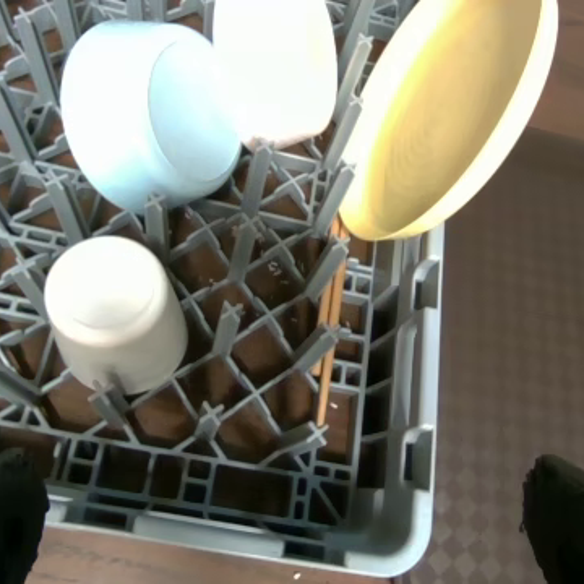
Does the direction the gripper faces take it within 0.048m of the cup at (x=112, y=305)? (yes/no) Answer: No
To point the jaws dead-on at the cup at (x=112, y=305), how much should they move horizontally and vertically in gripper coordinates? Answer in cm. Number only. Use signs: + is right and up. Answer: (-8.0, -4.2)
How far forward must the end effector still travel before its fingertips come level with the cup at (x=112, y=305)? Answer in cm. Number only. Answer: 14.8
